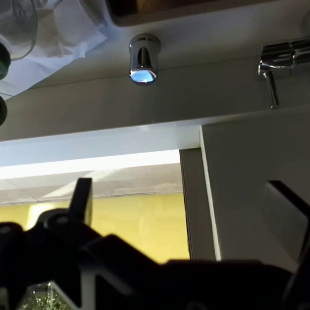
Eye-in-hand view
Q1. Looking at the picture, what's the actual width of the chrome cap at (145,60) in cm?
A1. 4.0 centimetres

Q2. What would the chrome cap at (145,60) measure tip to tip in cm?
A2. 7.1 centimetres

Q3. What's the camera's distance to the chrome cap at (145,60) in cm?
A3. 43.9 centimetres

